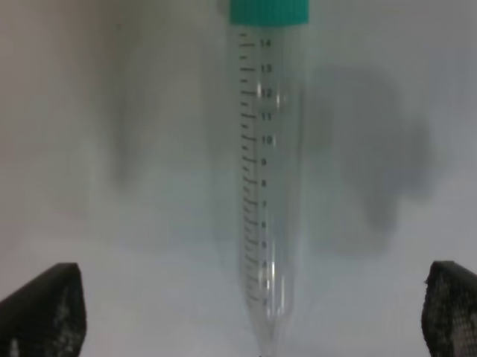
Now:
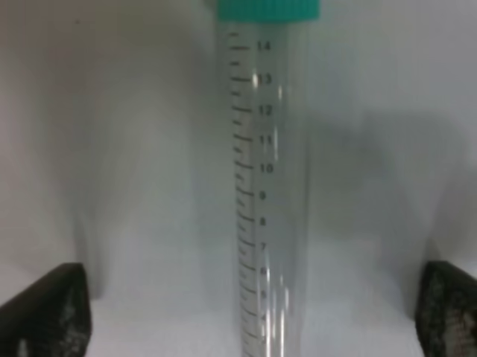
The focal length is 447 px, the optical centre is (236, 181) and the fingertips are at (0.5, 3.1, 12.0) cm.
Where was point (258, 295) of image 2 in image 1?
[260, 245]
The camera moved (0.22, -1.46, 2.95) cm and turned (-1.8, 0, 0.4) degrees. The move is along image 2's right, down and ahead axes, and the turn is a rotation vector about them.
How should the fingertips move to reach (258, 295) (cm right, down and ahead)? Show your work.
Same point in image 1: (260, 245)
Lens distortion: small
Corrected for the turn = (260, 245) rotated by (1.8, 0, -0.4) degrees = (260, 231)
Disparity in y = 231 − 295 = -64 px
Pixels from centre = 231 − 181 = 50 px
Depth = (focal length × move down − pixels from centre × move ahead) / disparity = (447 × (-1.46) − 50 × 2.95) / (-64) = (-652.62 − 147.5) / (-64) = -800.12 / (-64) = 12.5 cm
Right of the camera = (x − centre x) × depth / focal length = (258 − 236) × 12.5 / 447 = 0.6 cm
Down from the camera = (y − centre y) × depth / focal length = (295 − 181) × 12.5 / 447 = 3.2 cm
From the fingertips = (right, down, depth) − fingertips = (0.6, 3.2, 12.5) − (0.5, 3.1, 12.0) = (0.1, 0.1, 0.5) cm
If I closed now, would that point be between the fingertips? yes
